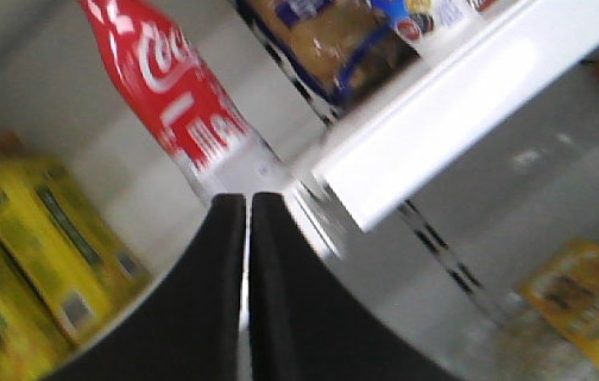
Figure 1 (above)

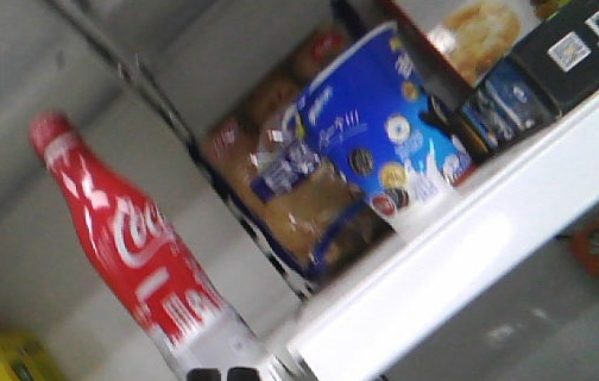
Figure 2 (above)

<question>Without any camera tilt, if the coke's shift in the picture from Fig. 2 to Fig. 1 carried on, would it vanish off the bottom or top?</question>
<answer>Top.</answer>
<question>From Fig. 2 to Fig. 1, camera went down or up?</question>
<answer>Down.</answer>
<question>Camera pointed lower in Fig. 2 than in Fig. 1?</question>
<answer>No.</answer>
